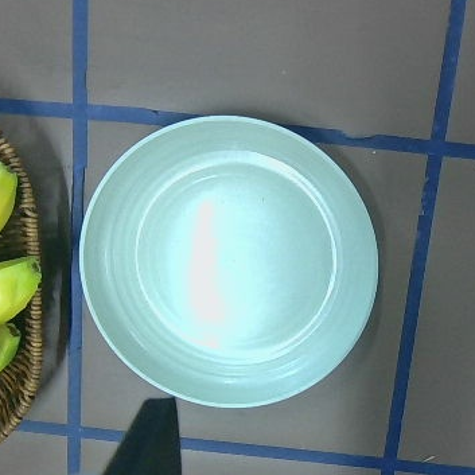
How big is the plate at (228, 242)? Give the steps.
Real size ≈ 19.5 cm
Opposite edges: (81, 261), (377, 261)
Size in pixels = 377 − 81 = 296 px
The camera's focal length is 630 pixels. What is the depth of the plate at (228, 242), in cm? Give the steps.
Depth = focal length × real size ÷ size in pixels = 630 × 19.5 ÷ 296 = 41.5 cm
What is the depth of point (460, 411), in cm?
46.5
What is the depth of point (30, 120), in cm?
42.0
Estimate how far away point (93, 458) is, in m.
0.481
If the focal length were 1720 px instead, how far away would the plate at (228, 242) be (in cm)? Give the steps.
Depth = focal length × real size ÷ size in pixels = 1720 × 19.5 ÷ 296 = 113.3 cm
